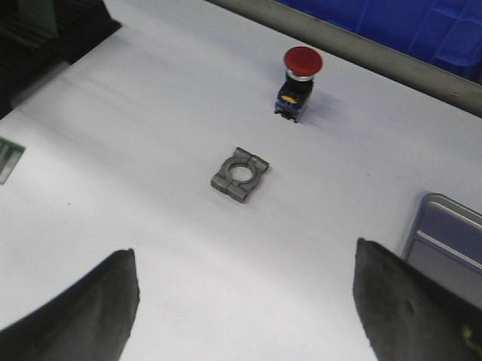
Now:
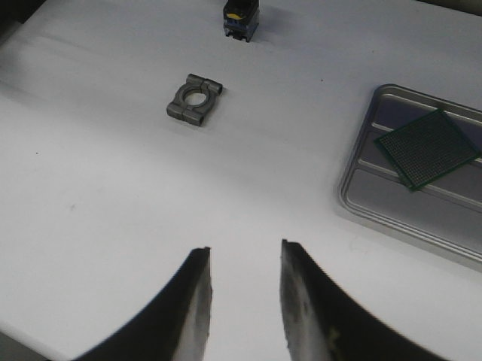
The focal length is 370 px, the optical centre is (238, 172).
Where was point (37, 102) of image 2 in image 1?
[75, 150]
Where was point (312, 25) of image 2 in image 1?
[361, 117]
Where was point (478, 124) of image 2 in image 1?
out of view
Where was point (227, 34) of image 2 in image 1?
[276, 111]
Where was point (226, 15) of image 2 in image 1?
[280, 96]
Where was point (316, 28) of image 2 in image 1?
[364, 121]
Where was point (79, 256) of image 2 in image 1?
hidden
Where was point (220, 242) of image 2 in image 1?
[253, 341]
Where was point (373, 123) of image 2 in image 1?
[418, 231]
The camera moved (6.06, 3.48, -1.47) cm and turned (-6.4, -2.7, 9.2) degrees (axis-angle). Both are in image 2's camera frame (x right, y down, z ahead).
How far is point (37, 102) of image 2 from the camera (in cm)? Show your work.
Match in image 1: (75, 150)
Lens distortion: small
With the camera's turn undone = (75, 150) rotated by (6.4, 2.7, -9.2) degrees = (89, 134)
Shift in x = 89 − 37 = 52 px
Pixels from centre = 89 − 238 = -149 px
Depth = (focal length × move right − pixels from centre × move ahead) ÷ shift = (370 × 6.06 − (-149) × (-1.47)) ÷ 52 = (2242.2 − 219.03) ÷ 52 = 2023.17 ÷ 52 = 38.9 cm
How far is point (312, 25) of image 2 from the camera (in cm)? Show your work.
Match in image 1: (361, 117)
Lens distortion: small
With the camera's turn undone = (361, 117) rotated by (6.4, 2.7, -9.2) degrees = (370, 51)
Shift in x = 370 − 312 = 58 px
Pixels from centre = 370 − 238 = 132 px
Depth = (focal length × move right − pixels from centre × move ahead) ÷ shift = (370 × 6.06 − 132 × (-1.47)) ÷ 58 = (2242.2 − (-194.04)) ÷ 58 = 2436.24 ÷ 58 = 42.0 cm
